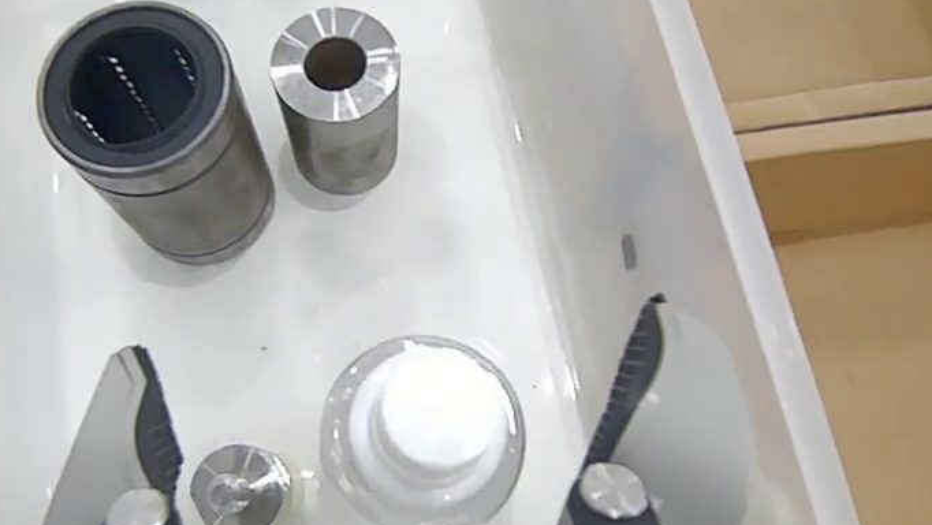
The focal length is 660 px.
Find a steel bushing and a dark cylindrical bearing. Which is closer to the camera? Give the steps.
Steel bushing: at (338, 103), depth ~ 18.7 cm
Dark cylindrical bearing: at (155, 144), depth ~ 16.4 cm
Depths: 16.4 < 18.7
Answer: dark cylindrical bearing
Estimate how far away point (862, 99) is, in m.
0.17
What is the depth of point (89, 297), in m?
0.23
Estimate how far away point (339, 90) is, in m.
0.20
